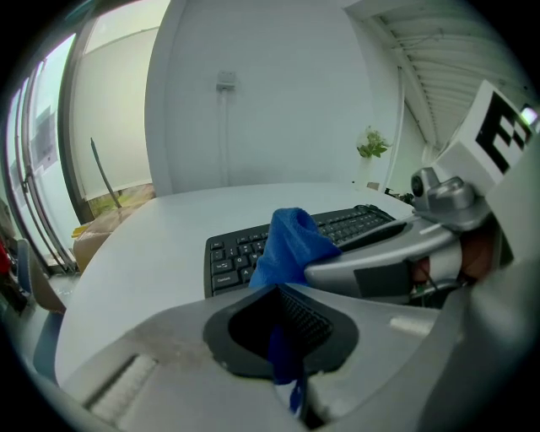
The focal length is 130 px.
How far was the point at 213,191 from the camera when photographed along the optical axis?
454mm

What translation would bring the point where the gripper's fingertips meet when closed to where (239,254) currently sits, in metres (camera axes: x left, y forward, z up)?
(0.053, 0.050, 0.007)

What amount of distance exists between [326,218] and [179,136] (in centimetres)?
67.4

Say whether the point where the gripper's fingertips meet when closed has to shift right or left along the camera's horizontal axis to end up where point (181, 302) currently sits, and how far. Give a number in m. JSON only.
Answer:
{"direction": "left", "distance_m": 0.113}

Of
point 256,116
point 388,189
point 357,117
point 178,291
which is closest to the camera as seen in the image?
point 178,291

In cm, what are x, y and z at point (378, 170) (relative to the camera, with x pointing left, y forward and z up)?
(-117.4, 114.4, 54.9)

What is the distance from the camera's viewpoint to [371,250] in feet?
0.189

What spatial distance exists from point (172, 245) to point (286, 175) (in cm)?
69.5

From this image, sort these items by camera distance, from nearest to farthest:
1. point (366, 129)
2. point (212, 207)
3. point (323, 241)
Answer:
1. point (323, 241)
2. point (212, 207)
3. point (366, 129)

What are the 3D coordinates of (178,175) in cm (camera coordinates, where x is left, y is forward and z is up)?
(45.7, 50.9, 20.9)

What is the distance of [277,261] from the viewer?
114 millimetres

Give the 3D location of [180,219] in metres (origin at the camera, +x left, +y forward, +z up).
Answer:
(0.226, 0.269, -0.003)

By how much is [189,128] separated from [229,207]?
18.44 inches

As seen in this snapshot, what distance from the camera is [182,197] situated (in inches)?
16.18

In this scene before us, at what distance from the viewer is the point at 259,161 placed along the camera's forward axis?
0.652 metres

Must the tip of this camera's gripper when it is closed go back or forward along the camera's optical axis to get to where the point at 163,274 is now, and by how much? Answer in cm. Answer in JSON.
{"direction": "forward", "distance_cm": 2.7}

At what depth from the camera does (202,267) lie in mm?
160

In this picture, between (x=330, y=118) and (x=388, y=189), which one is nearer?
(x=330, y=118)

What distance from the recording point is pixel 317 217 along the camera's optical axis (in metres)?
0.248

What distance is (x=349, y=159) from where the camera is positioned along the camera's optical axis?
89.9 cm

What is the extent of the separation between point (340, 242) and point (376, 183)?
5.195 ft

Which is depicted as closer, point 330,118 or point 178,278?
point 178,278

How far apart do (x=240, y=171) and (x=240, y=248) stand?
22.39 inches

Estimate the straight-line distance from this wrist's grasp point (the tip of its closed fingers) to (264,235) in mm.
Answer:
87

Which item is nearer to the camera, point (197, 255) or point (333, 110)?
point (197, 255)

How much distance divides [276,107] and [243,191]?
1.656 feet

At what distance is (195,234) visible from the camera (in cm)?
22.6
